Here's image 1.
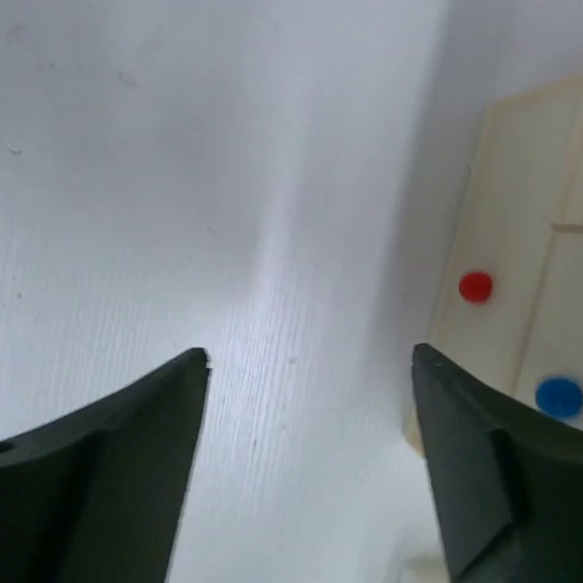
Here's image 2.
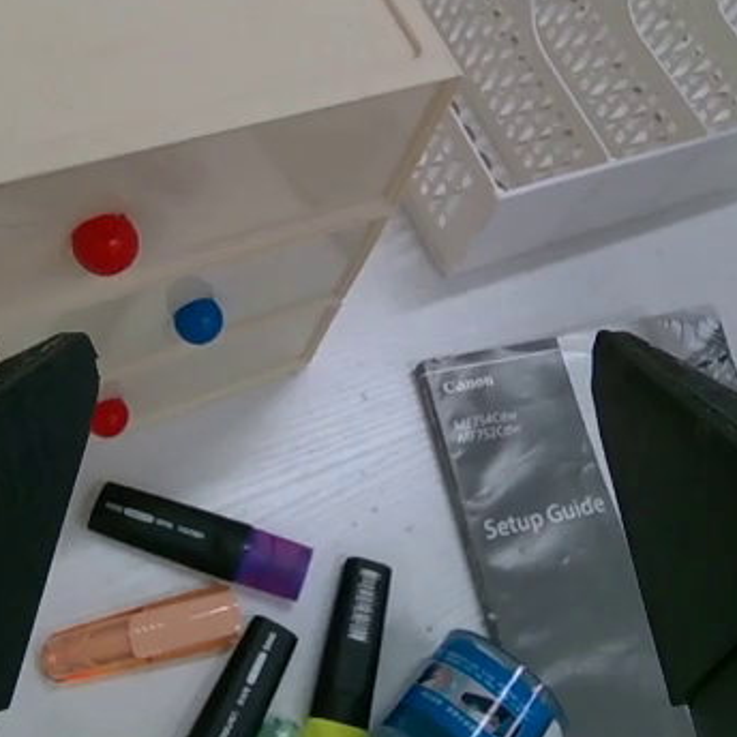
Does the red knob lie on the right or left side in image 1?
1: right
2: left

1: right

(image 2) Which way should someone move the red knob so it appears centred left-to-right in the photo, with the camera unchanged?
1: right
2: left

1: right

